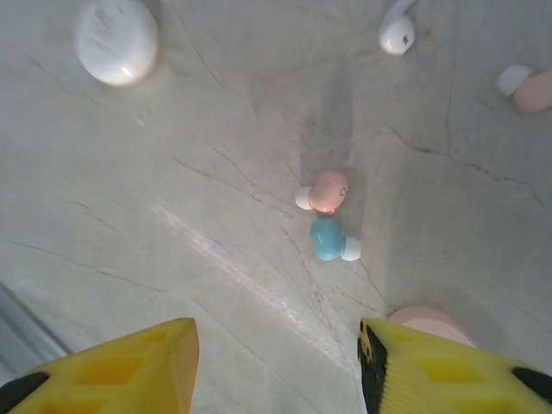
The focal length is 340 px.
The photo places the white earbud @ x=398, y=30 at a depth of 15.1 cm.
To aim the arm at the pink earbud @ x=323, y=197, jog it 2.3 cm right and 0.5 cm up.
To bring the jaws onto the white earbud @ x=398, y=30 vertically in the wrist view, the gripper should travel 7.7 cm up.
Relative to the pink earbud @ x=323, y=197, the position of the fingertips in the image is lower.
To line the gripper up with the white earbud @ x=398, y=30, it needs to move 5.5 cm right.
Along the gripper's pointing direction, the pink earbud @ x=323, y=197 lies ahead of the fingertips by 8.1 cm.
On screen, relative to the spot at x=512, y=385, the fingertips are higher.
